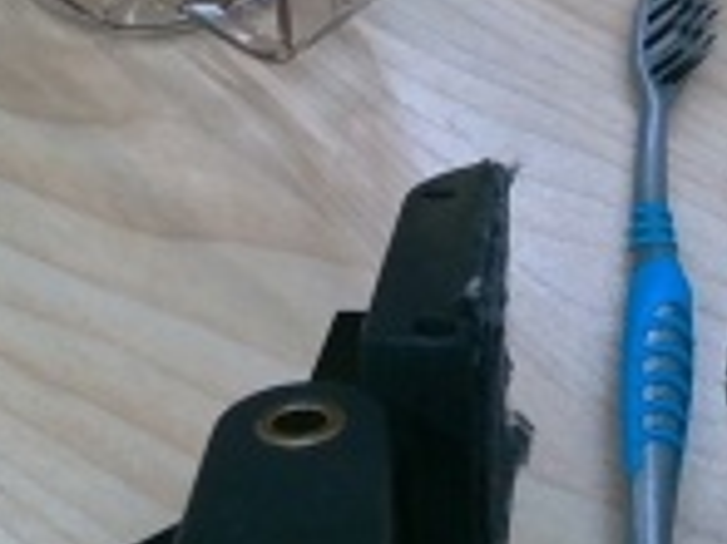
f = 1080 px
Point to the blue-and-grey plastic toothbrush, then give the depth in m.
column 645, row 373, 0.174 m

